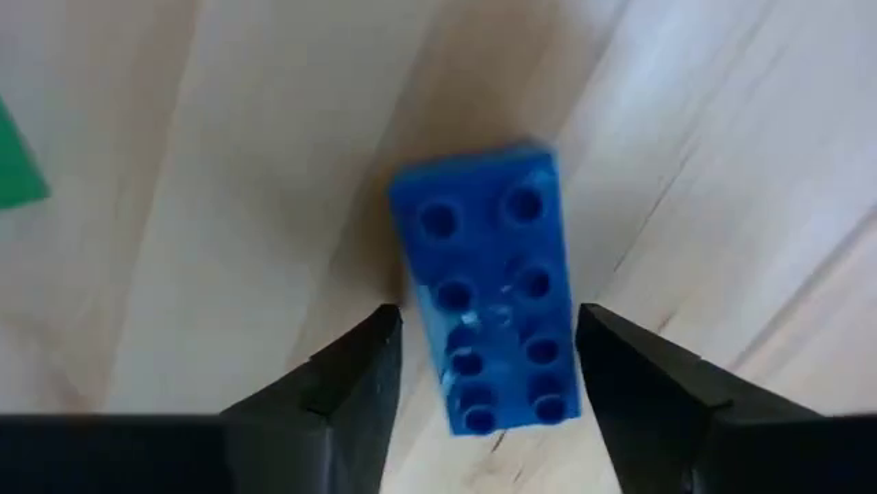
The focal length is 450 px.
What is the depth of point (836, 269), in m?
0.114
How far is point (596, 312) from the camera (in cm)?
9.8
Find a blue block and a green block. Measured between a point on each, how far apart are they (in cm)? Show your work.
Blue block: pixel (476, 201), depth ≈ 8.8 cm
Green block: pixel (22, 184), depth ≈ 9.8 cm
Gap in the image plane ≈ 10.1 cm
Depth gap = 9.8 - 8.8 = 1.0 cm
Distance = sqrt(gap in the image plane^2 + depth gap^2) = sqrt(10.1^2 + 1.0^2) = 10.1 cm
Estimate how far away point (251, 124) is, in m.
0.098
